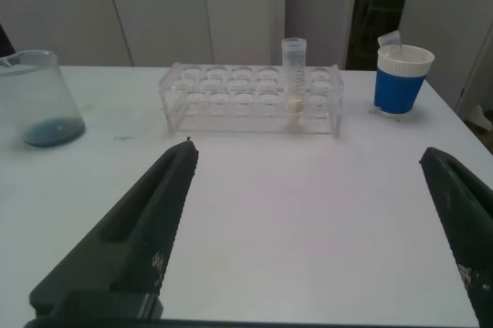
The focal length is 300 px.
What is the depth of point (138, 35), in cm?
131.8
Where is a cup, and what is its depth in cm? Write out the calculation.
Location: (405, 60)
Edge pixels: (401, 115), (407, 45)
Size in pixels = √((407 - 401)² + (115 - 45)²) = 70 px
Real size ≈ 10.3 cm
Depth = focal length × real size / size in pixels = 300 × 10.3 / 70 = 44.1 cm
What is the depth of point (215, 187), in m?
0.336
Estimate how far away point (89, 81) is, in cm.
55.1
